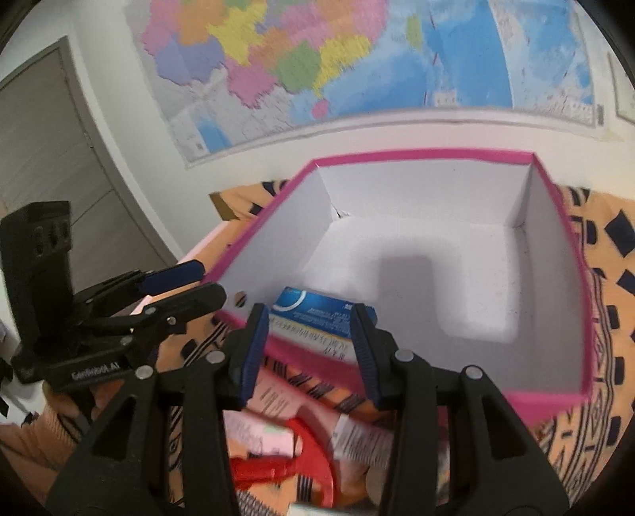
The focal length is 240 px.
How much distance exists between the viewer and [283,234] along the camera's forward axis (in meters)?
0.293

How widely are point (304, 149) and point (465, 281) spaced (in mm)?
327

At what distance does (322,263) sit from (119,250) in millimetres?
1305

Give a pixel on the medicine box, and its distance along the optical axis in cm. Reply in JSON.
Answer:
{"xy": [322, 314], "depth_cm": 22.9}

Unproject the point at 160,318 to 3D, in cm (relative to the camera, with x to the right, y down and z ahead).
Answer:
(-8.2, 3.8, 11.5)

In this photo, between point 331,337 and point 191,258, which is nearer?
point 331,337

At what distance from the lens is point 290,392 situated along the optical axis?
0.186m

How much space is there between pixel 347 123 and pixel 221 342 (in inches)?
13.79

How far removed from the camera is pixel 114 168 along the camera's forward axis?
0.973 metres

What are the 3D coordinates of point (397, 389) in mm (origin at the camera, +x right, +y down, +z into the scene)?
(28, 44, 64)

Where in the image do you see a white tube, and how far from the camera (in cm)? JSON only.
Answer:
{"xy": [357, 437], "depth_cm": 13.7}

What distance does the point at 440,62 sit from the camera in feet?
0.625

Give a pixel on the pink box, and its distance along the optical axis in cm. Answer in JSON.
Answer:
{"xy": [417, 153], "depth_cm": 24.3}

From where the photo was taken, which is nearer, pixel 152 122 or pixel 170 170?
pixel 152 122

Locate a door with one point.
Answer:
[60, 159]

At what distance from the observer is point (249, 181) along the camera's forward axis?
54.7 cm

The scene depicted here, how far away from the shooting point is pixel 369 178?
304mm

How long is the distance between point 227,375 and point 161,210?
1289 mm

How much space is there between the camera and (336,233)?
358 millimetres

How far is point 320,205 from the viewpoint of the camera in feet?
1.142

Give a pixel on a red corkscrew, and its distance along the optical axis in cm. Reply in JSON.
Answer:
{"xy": [302, 457], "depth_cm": 13.1}

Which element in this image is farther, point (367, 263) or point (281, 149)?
point (281, 149)
